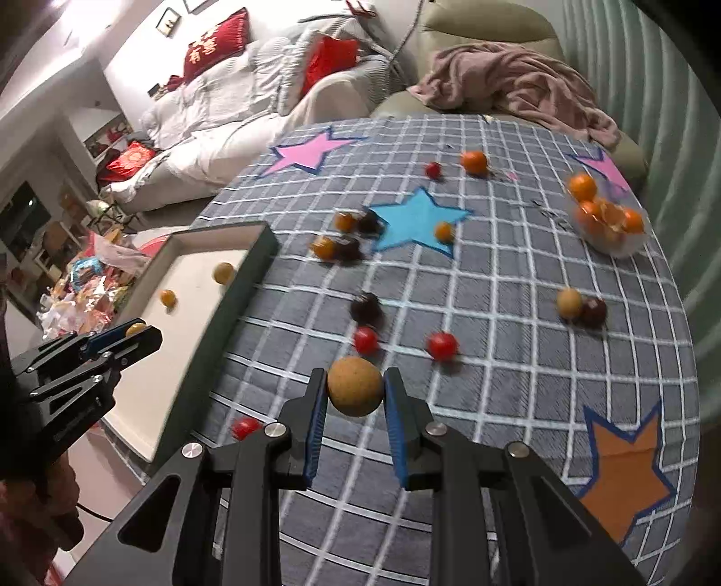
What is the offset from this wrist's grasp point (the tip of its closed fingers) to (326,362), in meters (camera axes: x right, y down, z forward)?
(-0.024, 0.007, 0.093)

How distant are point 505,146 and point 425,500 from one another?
0.51 meters

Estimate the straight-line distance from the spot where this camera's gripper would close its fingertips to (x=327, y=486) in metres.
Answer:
0.10

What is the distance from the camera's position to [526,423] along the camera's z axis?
0.515ft

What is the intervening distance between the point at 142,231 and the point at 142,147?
0.84 meters

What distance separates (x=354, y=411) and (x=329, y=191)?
13.20 inches

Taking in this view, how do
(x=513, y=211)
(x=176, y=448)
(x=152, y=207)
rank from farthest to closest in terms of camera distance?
(x=152, y=207) > (x=513, y=211) > (x=176, y=448)

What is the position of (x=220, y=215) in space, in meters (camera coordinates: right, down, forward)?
(-0.227, -0.159, 0.415)

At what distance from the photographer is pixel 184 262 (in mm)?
359

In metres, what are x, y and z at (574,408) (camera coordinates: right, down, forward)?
(0.167, 0.076, 0.150)

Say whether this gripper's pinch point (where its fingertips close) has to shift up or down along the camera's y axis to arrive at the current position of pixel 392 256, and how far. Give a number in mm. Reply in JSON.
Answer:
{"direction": "up", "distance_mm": 88}

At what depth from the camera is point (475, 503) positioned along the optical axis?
0.04 m

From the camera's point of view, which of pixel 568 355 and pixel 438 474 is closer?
pixel 438 474

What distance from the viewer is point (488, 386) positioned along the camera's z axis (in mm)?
181

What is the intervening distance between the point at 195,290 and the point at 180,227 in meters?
1.77

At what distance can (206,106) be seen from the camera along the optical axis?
4.665ft

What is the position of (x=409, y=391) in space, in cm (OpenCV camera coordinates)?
(4.1, 6.1, 19.4)

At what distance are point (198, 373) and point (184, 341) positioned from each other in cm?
7.1

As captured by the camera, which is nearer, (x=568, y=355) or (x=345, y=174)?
(x=568, y=355)

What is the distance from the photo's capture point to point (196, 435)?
20.6 centimetres

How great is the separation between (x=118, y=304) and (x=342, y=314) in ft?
2.20

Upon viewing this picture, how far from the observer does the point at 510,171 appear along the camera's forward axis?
0.32 metres

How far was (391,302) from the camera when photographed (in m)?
0.24

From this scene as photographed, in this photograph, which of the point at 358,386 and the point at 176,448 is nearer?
the point at 358,386

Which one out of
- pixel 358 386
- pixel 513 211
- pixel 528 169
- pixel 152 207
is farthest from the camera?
pixel 152 207

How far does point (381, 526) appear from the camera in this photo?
0.467 ft

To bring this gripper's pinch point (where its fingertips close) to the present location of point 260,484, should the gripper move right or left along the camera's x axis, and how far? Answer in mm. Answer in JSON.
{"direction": "left", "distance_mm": 22}
